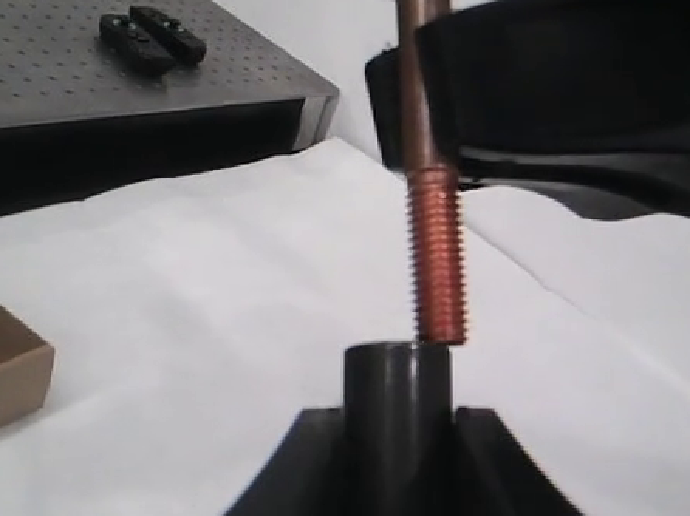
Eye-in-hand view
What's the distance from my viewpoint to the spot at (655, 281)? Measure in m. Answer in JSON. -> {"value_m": 0.736}
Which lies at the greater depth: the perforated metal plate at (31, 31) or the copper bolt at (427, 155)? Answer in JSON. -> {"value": "perforated metal plate"}
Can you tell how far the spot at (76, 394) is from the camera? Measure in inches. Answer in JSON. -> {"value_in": 19.1}
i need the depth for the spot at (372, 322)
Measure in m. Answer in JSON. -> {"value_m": 0.649}
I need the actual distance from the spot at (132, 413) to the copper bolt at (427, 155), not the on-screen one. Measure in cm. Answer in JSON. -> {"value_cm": 40.3}
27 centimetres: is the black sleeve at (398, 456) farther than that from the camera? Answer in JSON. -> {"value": false}
